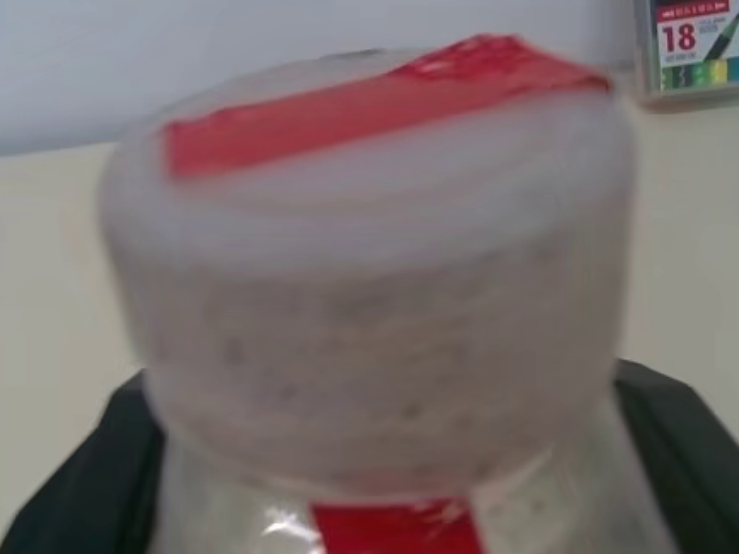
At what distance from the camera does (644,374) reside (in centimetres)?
8.1

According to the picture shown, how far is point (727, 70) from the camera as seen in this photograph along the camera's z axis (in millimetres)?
395

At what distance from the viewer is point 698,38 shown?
0.39m

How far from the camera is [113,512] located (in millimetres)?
62

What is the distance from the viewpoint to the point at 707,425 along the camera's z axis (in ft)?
0.24

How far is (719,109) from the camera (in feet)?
1.34
